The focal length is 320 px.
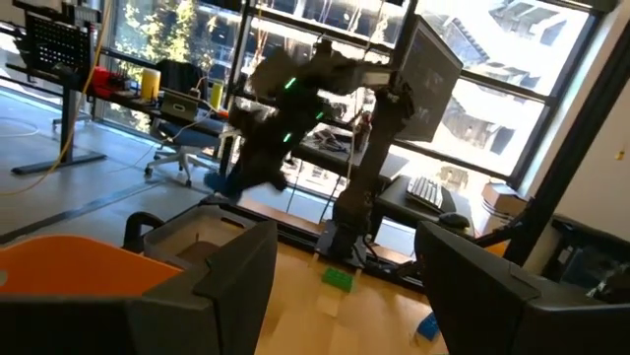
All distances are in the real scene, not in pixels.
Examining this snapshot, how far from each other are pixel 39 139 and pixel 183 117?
1944 mm

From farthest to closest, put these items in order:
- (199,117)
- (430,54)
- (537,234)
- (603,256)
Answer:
(603,256) → (199,117) → (430,54) → (537,234)

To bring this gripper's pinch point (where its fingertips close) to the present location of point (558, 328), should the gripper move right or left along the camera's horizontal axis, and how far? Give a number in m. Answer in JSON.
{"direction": "right", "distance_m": 0.028}

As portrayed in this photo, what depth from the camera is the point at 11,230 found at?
1.760 m

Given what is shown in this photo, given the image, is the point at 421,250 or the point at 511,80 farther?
the point at 511,80

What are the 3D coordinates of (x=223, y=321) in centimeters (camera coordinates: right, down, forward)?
(-1.9, 2.8, 6.4)

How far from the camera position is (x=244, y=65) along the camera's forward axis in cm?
350.6

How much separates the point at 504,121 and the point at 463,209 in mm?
2705

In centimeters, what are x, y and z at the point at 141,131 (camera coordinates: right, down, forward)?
(-205.4, -56.9, 367.5)

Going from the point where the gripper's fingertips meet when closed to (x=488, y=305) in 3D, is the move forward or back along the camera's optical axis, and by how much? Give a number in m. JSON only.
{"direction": "back", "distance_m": 0.043}

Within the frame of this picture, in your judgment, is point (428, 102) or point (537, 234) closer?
point (537, 234)

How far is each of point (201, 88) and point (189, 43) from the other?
116.8cm

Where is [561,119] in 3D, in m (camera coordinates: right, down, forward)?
(2.404, -0.600, 3.109)

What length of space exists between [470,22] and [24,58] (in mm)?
3738

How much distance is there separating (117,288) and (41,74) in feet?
7.676

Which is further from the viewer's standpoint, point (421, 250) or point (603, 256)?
point (603, 256)

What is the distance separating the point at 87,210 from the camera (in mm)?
2137

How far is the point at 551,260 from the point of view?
332.7 cm

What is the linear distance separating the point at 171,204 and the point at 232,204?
1937 millimetres

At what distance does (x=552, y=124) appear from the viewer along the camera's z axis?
3.242m

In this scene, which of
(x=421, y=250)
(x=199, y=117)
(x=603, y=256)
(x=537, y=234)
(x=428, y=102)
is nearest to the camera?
(x=421, y=250)

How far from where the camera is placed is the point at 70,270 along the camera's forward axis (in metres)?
0.402

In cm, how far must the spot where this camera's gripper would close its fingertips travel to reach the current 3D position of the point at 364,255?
71.8

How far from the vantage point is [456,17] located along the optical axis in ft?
10.608

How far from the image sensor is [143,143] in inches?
142.79

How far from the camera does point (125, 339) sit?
3.7 cm

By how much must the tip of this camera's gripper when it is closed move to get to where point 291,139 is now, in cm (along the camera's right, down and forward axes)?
(-5.1, -8.4, 39.3)
